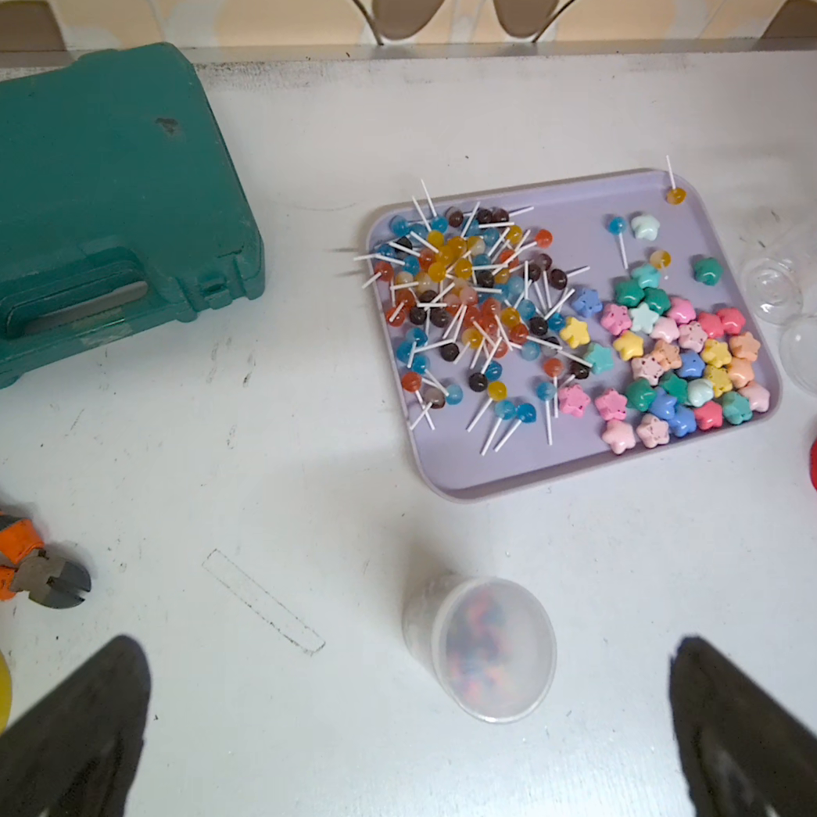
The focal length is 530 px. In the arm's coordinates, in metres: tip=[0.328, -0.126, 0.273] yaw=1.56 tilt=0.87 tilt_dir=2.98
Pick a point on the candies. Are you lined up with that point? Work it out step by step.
Candies: at (575, 330)
Where the gripper would land if it went straight down: (339, 618)
Error right in the image ≈ 0.170 m
Error up in the image ≈ 0.190 m
Image right, in the arm's axes = (cos(yaw), sin(yaw)) = (cos(1.56), sin(1.56)) = (0.011, 1.000)
Image up, in the arm's axes = (-sin(yaw), cos(yaw)) = (-1.000, 0.011)
Move = error right * image right + error up * image up = 0.170 * (0.011, 1.000) + 0.190 * (-1.000, 0.011) = (-0.188, 0.172) m
Target = tip + move = (0.328, -0.126) + (-0.188, 0.172) = (0.140, 0.046) m
Distance to move = sqrt((-0.188)^2 + 0.172^2) = 0.255 m
Lined up (within 0.02 m)? 0.255 >= 0.02, so no
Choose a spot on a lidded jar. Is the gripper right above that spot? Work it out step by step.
Lidded jar: at (481, 649)
Where the gripper would land if it went straight down: (339, 618)
Error right in the image ≈ 0.056 m
Error up in the image ≈ -0.009 m
Image right, in the arm's axes = (cos(yaw), sin(yaw)) = (cos(1.56), sin(1.56)) = (0.011, 1.000)
Image up, in the arm's axes = (-sin(yaw), cos(yaw)) = (-1.000, 0.011)
Move = error right * image right + error up * image up = 0.056 * (0.011, 1.000) + (-0.009) * (-1.000, 0.011) = (0.010, 0.056) m
Target = tip + move = (0.328, -0.126) + (0.010, 0.056) = (0.338, -0.070) m
Distance to move = sqrt(0.010^2 + 0.056^2) = 0.057 m
Lined up (within 0.02 m)? 0.057 >= 0.02, so no
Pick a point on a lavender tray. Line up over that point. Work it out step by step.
Lavender tray: at (481, 471)
Where the gripper would land if it went straight down: (339, 618)
Error right in the image ≈ 0.096 m
Error up in the image ≈ 0.089 m
Image right, in the arm's axes = (cos(yaw), sin(yaw)) = (cos(1.56), sin(1.56)) = (0.011, 1.000)
Image up, in the arm's axes = (-sin(yaw), cos(yaw)) = (-1.000, 0.011)
Move = error right * image right + error up * image up = 0.096 * (0.011, 1.000) + 0.089 * (-1.000, 0.011) = (-0.088, 0.097) m
Target = tip + move = (0.328, -0.126) + (-0.088, 0.097) = (0.240, -0.029) m
Distance to move = sqrt((-0.088)^2 + 0.097^2) = 0.131 m
Lined up before moving (within 0.02 m)? 0.131 >= 0.02, so no
